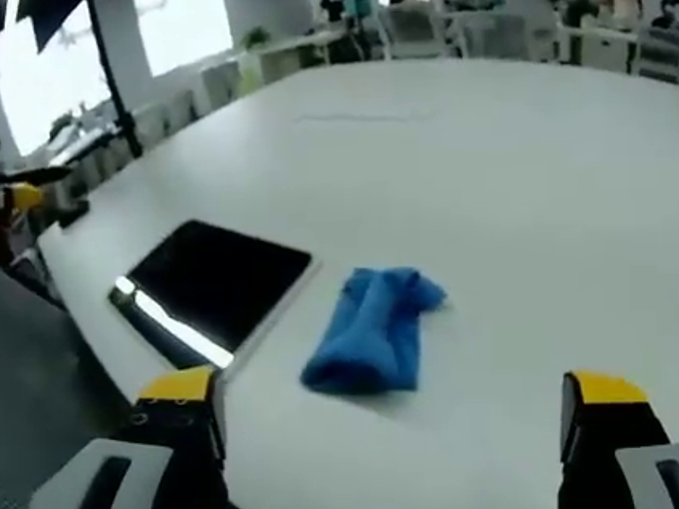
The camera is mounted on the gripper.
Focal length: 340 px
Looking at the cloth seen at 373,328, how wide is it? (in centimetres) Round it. 6 cm
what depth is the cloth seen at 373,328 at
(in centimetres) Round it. 19 cm
